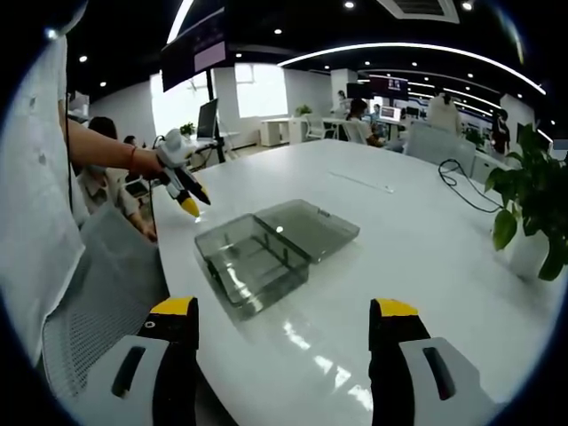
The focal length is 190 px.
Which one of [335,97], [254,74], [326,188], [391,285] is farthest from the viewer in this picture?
[335,97]

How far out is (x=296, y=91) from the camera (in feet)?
16.851

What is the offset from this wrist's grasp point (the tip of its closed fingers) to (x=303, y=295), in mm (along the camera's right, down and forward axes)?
(22, 42, 111)

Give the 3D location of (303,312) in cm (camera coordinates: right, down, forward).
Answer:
(2.4, 11.9, 21.3)

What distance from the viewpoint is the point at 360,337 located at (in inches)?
6.77

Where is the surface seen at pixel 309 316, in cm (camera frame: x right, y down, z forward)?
(3.0, 12.2, 20.8)

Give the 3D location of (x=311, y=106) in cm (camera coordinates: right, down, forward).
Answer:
(89.9, -382.9, 561.6)

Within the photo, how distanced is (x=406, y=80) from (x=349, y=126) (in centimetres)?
126.3

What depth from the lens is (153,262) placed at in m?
0.296

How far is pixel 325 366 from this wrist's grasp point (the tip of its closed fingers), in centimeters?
10.5

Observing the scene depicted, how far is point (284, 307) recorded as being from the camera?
22.2 centimetres

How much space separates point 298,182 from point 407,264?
40.2 centimetres

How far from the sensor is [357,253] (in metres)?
0.294

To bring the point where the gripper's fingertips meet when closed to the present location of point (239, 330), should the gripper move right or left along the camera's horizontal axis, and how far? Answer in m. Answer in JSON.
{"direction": "left", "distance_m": 0.060}

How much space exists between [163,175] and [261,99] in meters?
5.535

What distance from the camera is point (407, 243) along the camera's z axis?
295 millimetres

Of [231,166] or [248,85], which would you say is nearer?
[231,166]

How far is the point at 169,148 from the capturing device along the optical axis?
32.0 cm

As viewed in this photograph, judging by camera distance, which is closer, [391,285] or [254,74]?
[391,285]

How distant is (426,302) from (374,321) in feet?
0.626

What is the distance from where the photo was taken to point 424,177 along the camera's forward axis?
1.906 ft

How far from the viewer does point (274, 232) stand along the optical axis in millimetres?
296

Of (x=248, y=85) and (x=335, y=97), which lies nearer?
(x=248, y=85)

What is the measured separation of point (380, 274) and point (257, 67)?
606.6cm

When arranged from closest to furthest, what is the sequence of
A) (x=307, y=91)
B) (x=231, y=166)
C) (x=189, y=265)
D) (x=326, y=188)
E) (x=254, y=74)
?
(x=189, y=265)
(x=326, y=188)
(x=231, y=166)
(x=254, y=74)
(x=307, y=91)

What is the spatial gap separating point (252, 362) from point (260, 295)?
81 mm

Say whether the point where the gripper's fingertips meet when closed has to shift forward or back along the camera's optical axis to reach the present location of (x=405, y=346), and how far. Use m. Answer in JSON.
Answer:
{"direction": "back", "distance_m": 0.071}
